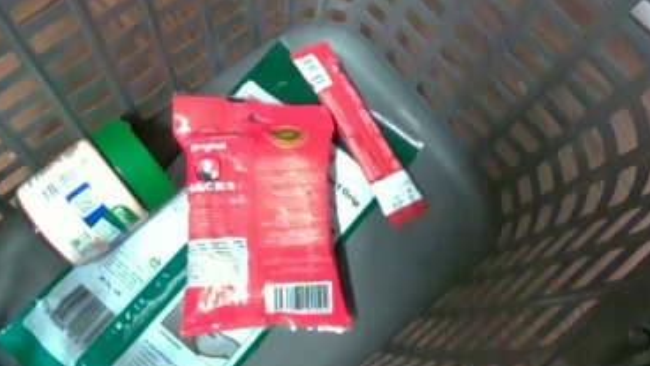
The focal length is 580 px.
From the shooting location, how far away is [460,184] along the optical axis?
43.8cm

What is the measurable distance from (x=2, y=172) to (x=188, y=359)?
0.168 metres

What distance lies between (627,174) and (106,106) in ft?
0.998

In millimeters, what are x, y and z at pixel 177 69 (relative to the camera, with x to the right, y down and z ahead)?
(-102, -77, 393)

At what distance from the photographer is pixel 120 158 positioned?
0.347m

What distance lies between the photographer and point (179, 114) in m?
0.399

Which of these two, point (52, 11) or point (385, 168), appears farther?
point (385, 168)

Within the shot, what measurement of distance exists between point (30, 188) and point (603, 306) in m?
0.311

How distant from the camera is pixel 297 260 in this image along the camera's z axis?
14.59 inches

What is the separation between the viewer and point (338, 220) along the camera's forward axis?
41.5 cm

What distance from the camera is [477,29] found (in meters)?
0.365

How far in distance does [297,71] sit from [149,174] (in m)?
0.153

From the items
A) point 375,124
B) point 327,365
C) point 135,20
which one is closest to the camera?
point 135,20

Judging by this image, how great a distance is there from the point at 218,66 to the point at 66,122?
4.81 inches

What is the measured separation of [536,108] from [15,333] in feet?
1.188

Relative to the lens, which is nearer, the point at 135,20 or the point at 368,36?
the point at 135,20

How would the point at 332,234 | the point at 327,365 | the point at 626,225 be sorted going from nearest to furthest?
the point at 626,225 → the point at 327,365 → the point at 332,234

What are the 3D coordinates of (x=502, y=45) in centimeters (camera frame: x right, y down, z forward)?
(10.3, -8.0, 35.8)

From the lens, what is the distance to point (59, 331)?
359mm

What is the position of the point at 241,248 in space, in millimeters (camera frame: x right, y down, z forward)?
(-55, 43, 369)

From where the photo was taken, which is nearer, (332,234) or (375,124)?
(332,234)

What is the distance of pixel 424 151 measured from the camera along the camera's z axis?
1.464 feet

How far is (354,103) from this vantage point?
0.442m
